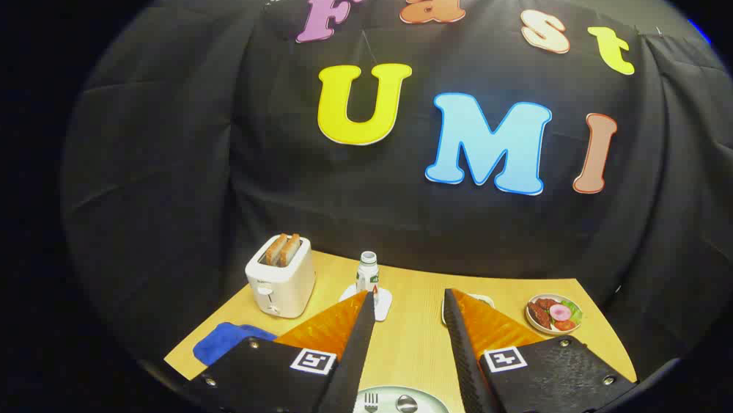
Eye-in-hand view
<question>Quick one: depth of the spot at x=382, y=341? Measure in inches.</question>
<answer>approx. 18.8 inches</answer>
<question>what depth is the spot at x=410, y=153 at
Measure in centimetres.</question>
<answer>approx. 63.1 centimetres</answer>
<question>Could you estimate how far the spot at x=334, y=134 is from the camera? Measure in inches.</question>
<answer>approx. 26.3 inches</answer>
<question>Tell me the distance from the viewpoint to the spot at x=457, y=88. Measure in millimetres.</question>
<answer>approx. 523 millimetres</answer>
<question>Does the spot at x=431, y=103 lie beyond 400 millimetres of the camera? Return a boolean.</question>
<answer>true</answer>
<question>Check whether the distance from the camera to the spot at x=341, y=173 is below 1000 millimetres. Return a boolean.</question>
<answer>true</answer>
